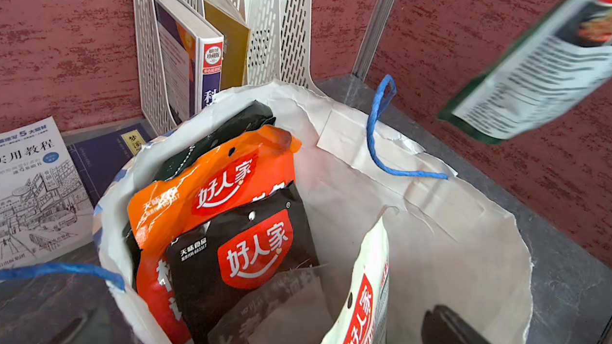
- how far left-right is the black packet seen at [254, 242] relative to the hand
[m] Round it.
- left 0.01 meters
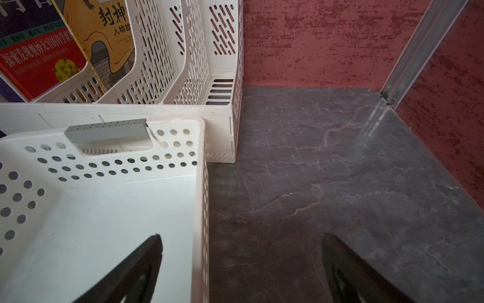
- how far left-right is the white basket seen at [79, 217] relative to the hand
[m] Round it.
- left 0.19 meters
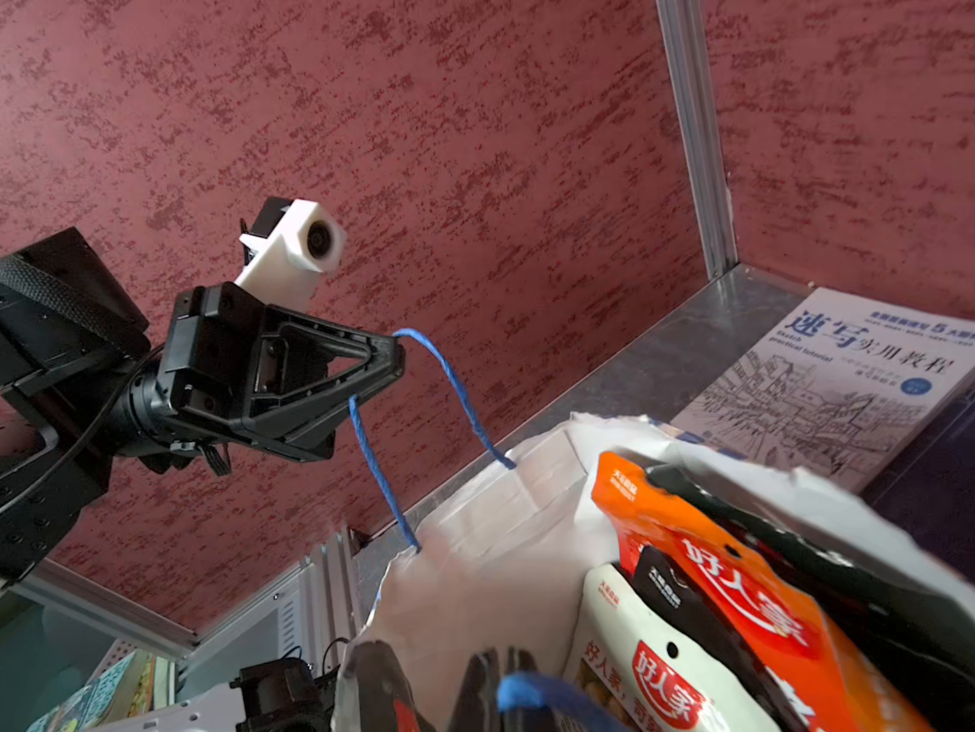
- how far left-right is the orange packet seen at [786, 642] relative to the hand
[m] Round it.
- right 0.12 meters
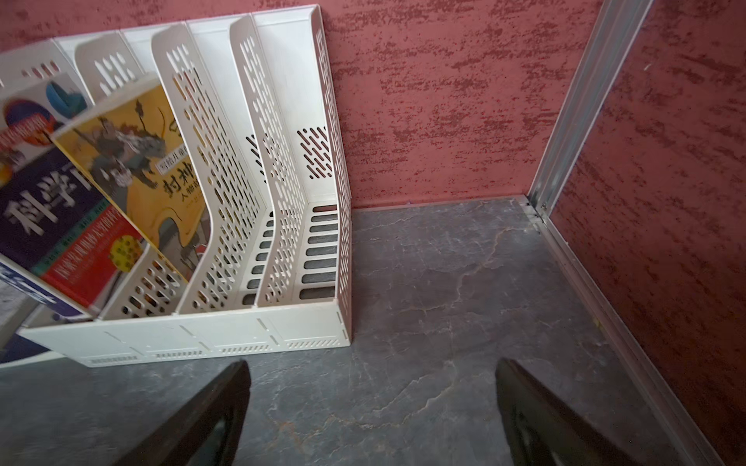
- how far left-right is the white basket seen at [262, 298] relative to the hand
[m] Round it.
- left 0.11 meters
